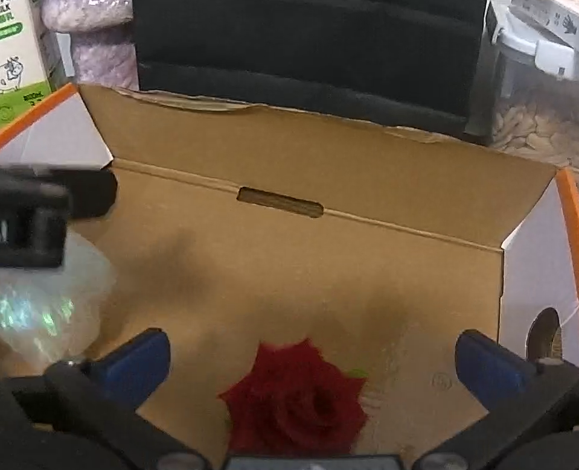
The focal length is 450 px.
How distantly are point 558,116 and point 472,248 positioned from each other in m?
0.102

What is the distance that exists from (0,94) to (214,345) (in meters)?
0.327

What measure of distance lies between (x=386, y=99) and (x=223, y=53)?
0.120 meters

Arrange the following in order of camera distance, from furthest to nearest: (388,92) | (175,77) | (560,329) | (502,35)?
(175,77) > (388,92) > (502,35) > (560,329)

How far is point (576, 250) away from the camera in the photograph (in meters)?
0.165

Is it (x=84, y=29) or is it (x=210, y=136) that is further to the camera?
(x=84, y=29)

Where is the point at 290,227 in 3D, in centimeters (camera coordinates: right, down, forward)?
(0.1, -0.5, 27.4)

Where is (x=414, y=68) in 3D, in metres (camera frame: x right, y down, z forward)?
(0.075, -0.101, 0.252)

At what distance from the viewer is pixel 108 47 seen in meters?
0.341

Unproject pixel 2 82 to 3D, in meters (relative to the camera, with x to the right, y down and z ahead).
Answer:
(-0.269, -0.139, 0.337)

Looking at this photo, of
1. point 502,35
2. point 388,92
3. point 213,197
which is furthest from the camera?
point 213,197

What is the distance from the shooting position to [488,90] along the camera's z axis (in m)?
0.257

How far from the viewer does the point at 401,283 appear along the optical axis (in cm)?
24.0

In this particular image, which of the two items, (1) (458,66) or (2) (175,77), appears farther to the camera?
(2) (175,77)

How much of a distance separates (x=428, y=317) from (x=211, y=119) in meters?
0.172

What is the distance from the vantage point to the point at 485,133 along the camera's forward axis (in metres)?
0.273

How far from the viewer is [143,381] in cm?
11.2

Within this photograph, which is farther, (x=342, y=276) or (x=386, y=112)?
(x=386, y=112)

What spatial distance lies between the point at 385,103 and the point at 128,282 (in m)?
0.192

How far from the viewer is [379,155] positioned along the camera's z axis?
0.791ft

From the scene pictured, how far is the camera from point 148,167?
1.033ft

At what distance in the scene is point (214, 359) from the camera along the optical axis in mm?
209

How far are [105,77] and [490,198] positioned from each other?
1.070 feet
